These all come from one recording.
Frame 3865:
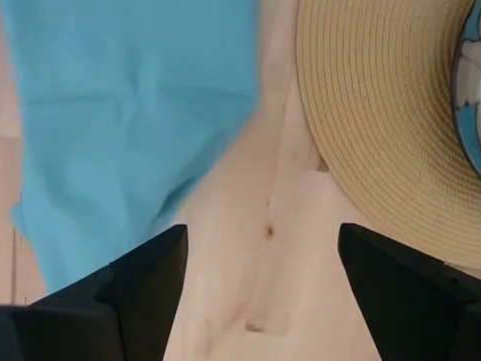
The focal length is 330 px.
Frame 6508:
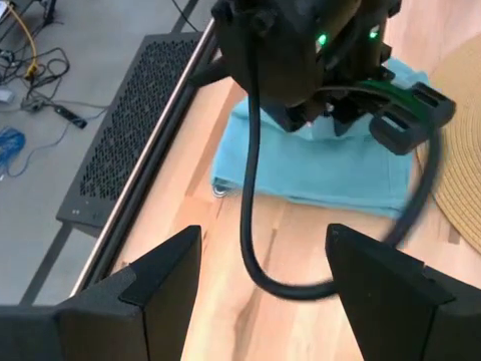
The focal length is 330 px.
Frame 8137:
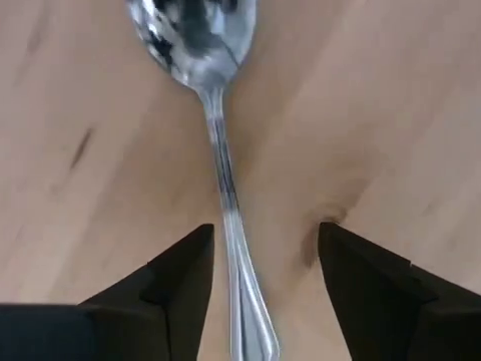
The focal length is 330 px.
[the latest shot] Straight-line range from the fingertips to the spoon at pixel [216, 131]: 0.041 m.
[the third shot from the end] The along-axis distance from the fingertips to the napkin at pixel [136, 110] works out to 0.173 m.
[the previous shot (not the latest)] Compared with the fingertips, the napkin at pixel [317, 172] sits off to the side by 0.082 m to the right.
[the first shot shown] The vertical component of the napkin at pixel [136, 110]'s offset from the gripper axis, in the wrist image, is 0.021 m up.
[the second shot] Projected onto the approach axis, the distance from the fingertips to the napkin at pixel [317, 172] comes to 0.270 m.
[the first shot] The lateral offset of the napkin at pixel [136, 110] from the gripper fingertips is 0.094 m to the left.
